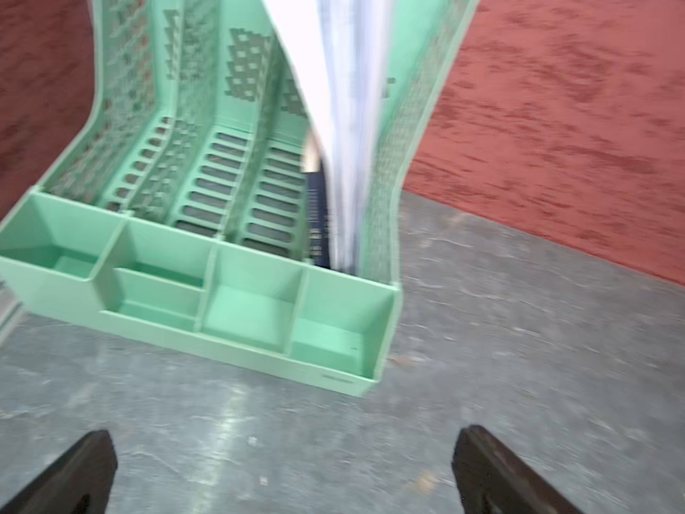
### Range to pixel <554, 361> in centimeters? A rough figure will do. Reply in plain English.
The distance between the lens and pixel <554, 361> is 46 cm.

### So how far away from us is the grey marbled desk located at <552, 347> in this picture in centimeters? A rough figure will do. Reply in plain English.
In camera coordinates, the grey marbled desk located at <552, 347> has a depth of 47 cm.

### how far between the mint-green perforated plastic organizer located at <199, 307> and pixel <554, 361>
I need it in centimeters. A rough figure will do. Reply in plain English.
From the mint-green perforated plastic organizer located at <199, 307> to pixel <554, 361> it is 40 cm.

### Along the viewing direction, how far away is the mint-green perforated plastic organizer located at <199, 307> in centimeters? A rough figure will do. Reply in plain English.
The z-distance from the camera to the mint-green perforated plastic organizer located at <199, 307> is 31 cm.

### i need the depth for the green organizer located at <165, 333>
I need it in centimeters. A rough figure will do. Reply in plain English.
Measured from the camera, the green organizer located at <165, 333> is 29 cm away.

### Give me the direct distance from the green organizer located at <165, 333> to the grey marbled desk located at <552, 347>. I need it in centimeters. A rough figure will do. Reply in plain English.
Measured point to point, the green organizer located at <165, 333> and the grey marbled desk located at <552, 347> are 43 cm apart.

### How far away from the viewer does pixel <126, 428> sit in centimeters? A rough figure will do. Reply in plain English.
The scene depth at pixel <126, 428> is 27 cm.

